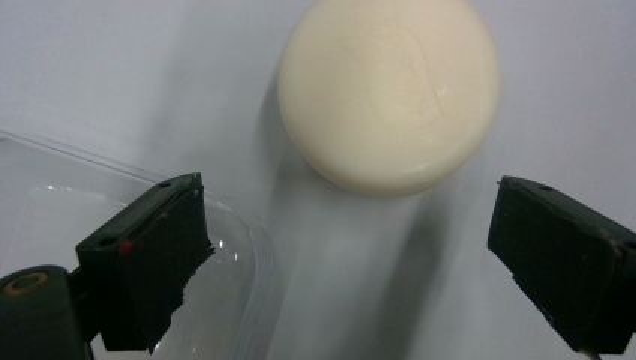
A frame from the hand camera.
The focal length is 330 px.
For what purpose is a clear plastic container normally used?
A clear plastic container is normally used for holding or storing items.
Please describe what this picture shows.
The picture shows a smooth, rounded, cream-coloured object resembling a bar of soap on a white surface, with a transparent plastic container at the lower left and two dark gripper jaws at the sides.
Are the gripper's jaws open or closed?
The gripper's jaws are open.
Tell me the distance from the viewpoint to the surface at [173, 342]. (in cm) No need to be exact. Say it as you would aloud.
Thirteen centimetres
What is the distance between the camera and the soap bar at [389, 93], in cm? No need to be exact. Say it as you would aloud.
Nine centimetres
